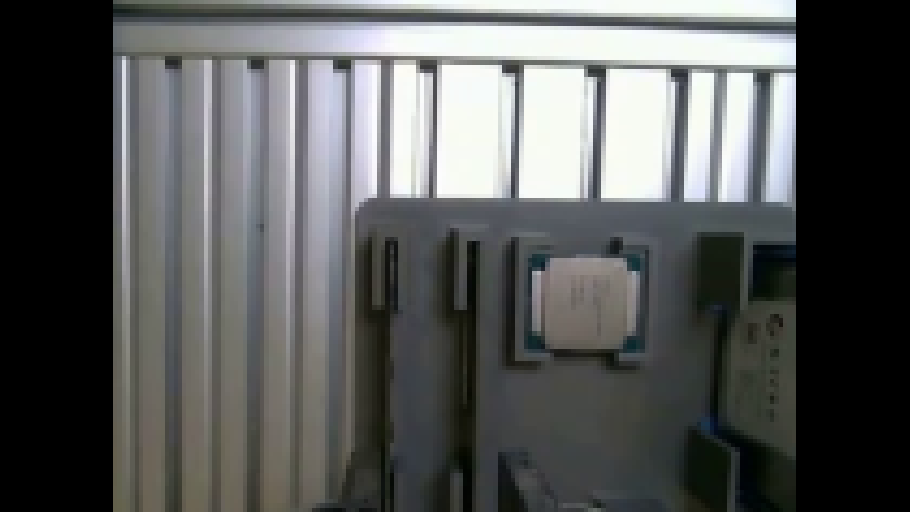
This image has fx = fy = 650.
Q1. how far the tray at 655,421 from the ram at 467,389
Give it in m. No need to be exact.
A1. ~0.09 metres.

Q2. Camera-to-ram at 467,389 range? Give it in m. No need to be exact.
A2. ~0.30 metres.

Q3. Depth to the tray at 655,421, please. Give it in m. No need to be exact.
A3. ~0.32 metres.

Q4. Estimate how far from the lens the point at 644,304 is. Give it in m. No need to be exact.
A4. ~0.30 metres.

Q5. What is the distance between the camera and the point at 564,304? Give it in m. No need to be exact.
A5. ~0.30 metres.

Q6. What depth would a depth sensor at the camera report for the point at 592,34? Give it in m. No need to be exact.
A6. ~0.32 metres.

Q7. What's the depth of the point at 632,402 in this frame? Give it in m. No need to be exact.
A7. ~0.32 metres.

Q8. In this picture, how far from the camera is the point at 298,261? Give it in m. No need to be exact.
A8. ~0.31 metres.

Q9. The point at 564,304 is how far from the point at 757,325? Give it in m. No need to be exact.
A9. ~0.08 metres.

